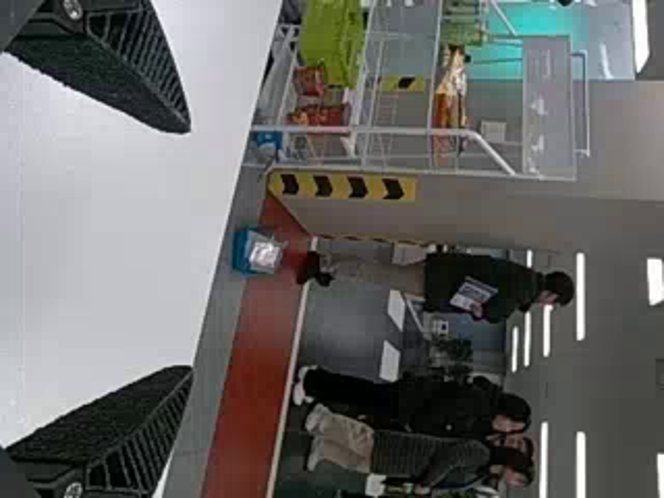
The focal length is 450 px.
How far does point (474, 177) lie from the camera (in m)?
2.205

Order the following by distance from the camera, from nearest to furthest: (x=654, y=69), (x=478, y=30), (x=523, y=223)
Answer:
1. (x=478, y=30)
2. (x=523, y=223)
3. (x=654, y=69)

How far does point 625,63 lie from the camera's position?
2.235 m

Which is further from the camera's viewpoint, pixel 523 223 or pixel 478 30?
pixel 523 223

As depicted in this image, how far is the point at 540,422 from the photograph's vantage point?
705.4 centimetres

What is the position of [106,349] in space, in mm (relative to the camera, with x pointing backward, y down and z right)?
(-371, 79, -177)

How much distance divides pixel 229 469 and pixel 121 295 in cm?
233.6

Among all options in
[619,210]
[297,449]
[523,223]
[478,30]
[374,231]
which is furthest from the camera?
[297,449]

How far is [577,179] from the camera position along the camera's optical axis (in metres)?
2.049

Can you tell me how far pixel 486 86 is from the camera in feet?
7.736

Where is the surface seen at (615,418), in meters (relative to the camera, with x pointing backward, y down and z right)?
(-4.294, 1.715, 2.864)

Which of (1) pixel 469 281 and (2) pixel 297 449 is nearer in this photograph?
(1) pixel 469 281

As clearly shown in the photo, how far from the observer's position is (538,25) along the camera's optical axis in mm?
2438

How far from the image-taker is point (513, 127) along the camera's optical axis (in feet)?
7.303

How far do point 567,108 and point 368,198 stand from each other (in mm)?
1045

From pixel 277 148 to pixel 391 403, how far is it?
2169mm

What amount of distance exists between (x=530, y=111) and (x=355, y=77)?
0.725 m

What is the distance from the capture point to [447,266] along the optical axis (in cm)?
294.9

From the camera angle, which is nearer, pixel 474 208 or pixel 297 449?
pixel 474 208

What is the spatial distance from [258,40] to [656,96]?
7.686 feet

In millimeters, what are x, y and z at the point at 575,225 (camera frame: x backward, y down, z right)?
(-2311, -129, 1313)

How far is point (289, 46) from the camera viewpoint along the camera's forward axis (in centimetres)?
214.8

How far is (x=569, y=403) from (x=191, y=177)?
669.2cm
